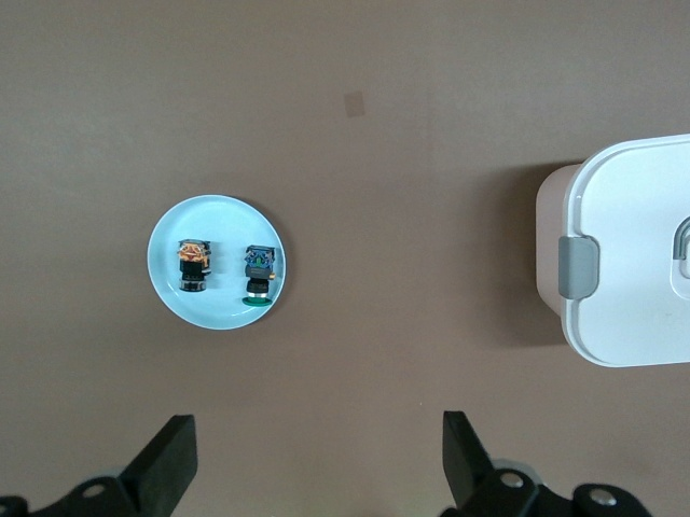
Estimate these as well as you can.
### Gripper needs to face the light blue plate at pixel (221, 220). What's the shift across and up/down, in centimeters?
16.0 to the left / 8.5 up

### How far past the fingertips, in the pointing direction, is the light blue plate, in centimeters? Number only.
40.3

